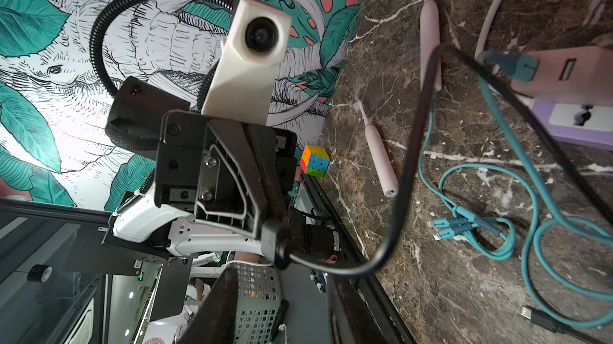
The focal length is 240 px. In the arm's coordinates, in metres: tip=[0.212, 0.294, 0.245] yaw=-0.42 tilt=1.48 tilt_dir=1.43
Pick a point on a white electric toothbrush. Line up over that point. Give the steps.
White electric toothbrush: pixel (379, 154)
Where the gripper would land: right of the picture
Gap right in the picture ≈ -0.119 m
Gap up in the picture ≈ 0.239 m
Picture right, in the arm's axes = (cos(yaw), sin(yaw)) = (cos(-0.42), sin(-0.42)) = (0.913, -0.408)
Picture up, in the arm's axes = (-sin(yaw), cos(yaw)) = (0.408, 0.913)
Move = gap right × picture right + gap up × picture up = -0.119 × (0.913, -0.408) + 0.239 × (0.408, 0.913) = (-0.011, 0.267) m
Target = tip + move = (0.212, 0.294) + (-0.011, 0.267) = (0.201, 0.561) m
Distance to move = √((-0.011)² + 0.267²) = 0.267 m
Lined up before the move (within 0.02 m)? 0.267 ≥ 0.02, so no
